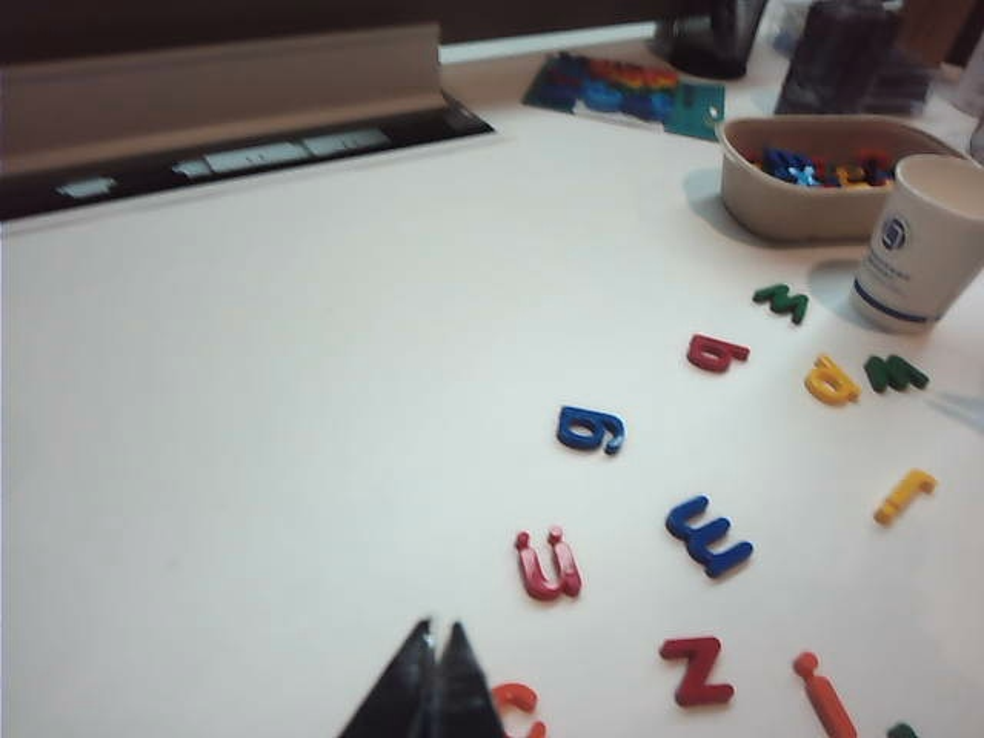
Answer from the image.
### How far left/right must the TCP travel to sit in line with the cup in cm?
23.6 to the right

### Along the gripper's axis, how far is the cup ahead of the jaws in cm? Number only.
30.3

